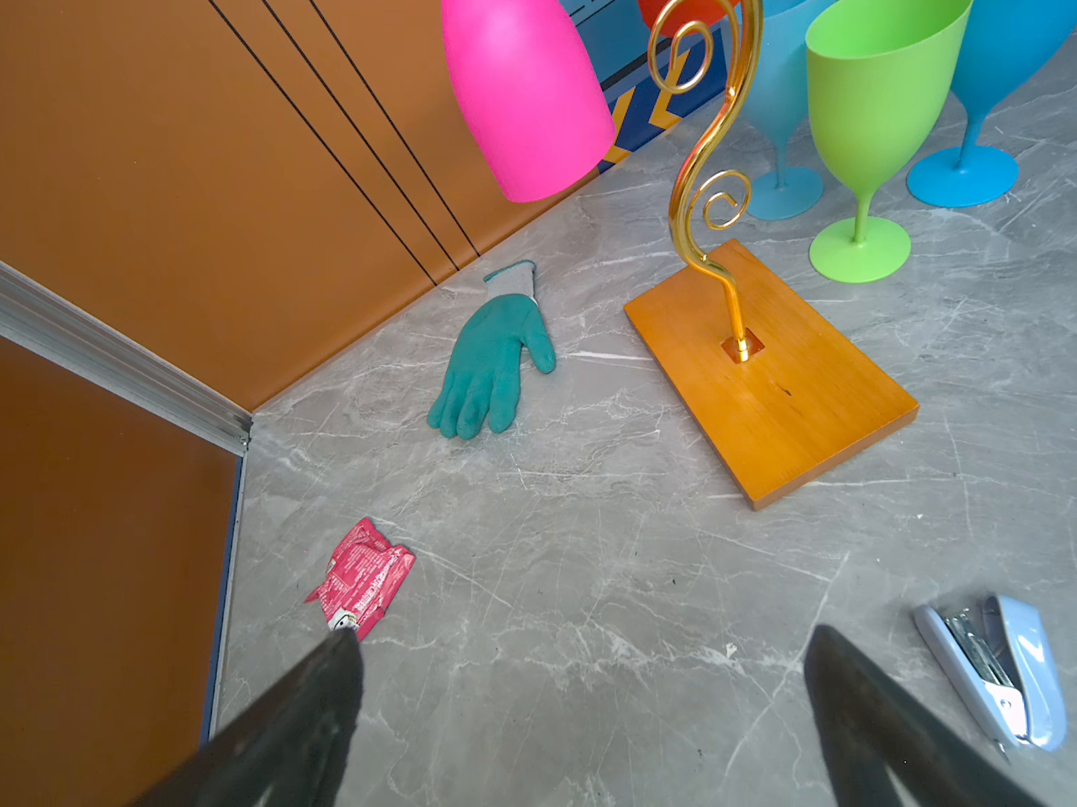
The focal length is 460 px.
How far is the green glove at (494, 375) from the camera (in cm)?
48.6
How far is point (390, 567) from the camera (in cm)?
38.9
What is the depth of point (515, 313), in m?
0.490
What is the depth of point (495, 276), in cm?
55.0
